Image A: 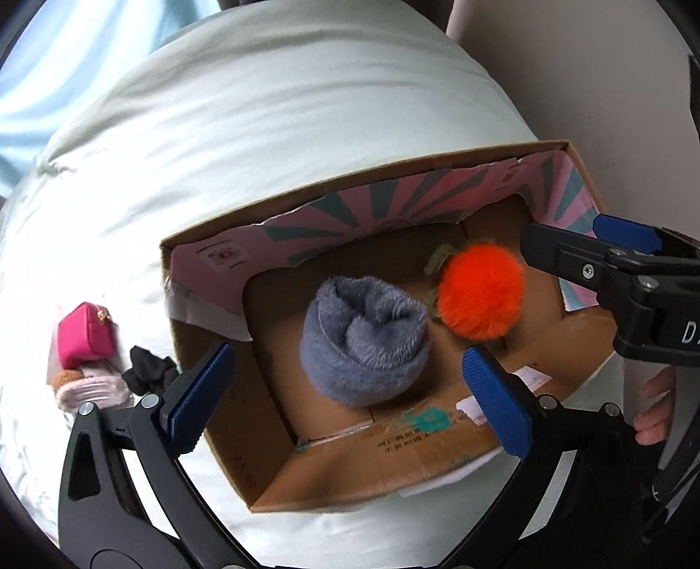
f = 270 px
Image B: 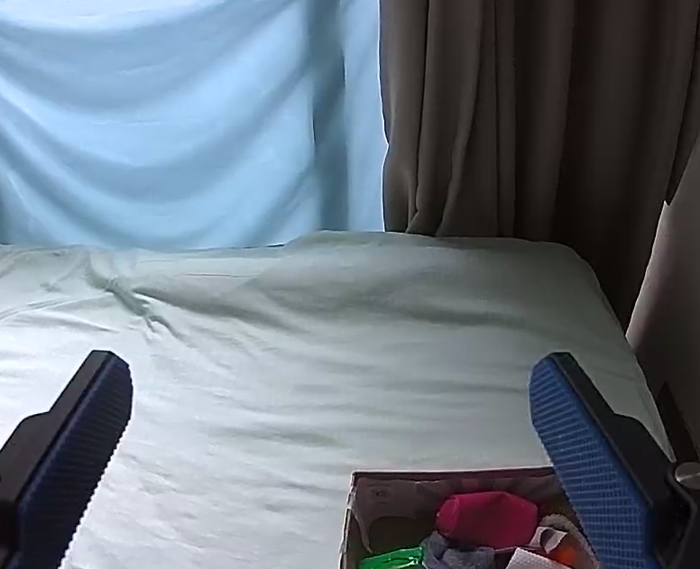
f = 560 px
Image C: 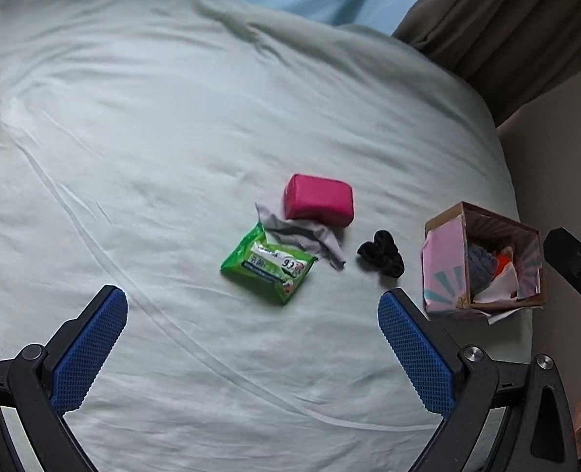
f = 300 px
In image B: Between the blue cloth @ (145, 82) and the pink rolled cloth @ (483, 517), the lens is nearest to the pink rolled cloth.
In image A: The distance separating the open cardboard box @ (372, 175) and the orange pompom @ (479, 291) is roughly 9.9 cm.
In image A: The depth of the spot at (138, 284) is 20.5 cm.
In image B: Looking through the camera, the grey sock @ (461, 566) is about 46.4 cm away.
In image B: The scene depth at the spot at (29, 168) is 110.9 cm.
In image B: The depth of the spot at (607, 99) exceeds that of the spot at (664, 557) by 74.2 cm.
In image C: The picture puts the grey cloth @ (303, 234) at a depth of 41.3 cm.
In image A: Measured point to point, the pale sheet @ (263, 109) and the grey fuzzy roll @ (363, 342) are 26.1 cm apart.
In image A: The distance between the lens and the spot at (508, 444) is 6.1 cm.
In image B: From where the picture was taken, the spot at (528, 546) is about 48.0 cm away.
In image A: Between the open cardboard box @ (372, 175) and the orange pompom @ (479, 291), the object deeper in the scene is the orange pompom.
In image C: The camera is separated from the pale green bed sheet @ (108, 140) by 34.6 cm.
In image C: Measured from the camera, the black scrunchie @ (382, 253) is 42.7 cm away.
